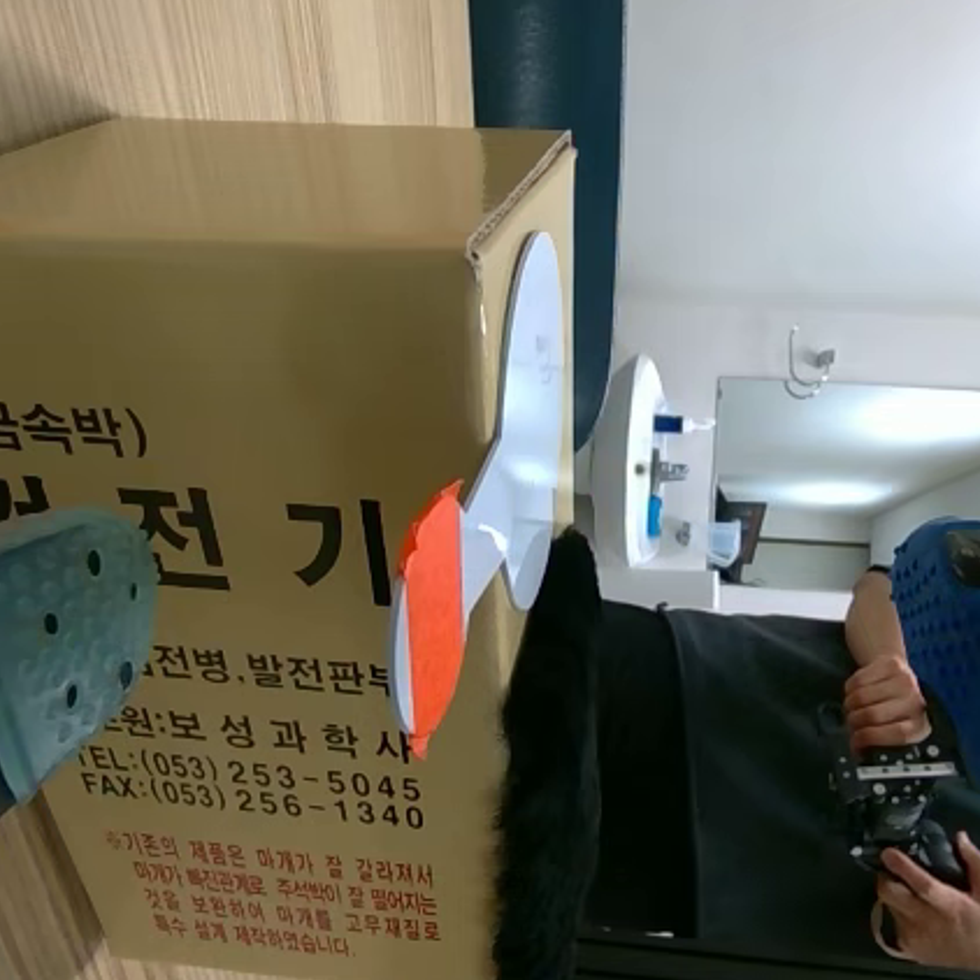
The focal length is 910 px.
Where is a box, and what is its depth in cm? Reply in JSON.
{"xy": [219, 333], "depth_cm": 12.8}
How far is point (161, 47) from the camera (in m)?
0.218
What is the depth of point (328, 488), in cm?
14.0
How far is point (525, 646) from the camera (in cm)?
17.4
